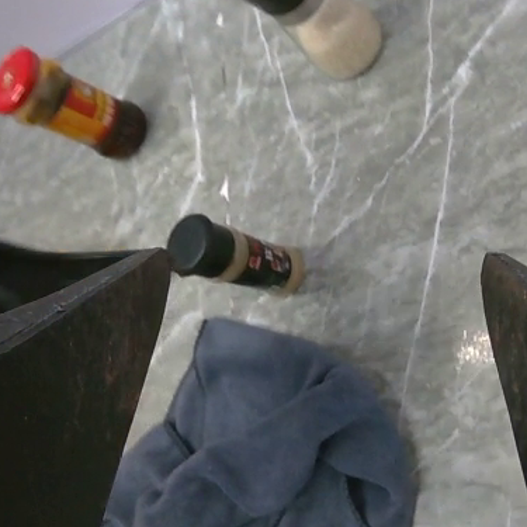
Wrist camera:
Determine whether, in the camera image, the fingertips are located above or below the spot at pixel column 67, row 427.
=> above
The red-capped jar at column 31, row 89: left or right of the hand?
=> left
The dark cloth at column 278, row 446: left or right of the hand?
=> left
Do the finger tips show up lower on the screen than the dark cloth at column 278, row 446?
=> no
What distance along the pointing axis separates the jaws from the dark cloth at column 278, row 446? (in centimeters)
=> 2.5
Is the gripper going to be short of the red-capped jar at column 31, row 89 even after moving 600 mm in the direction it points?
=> no
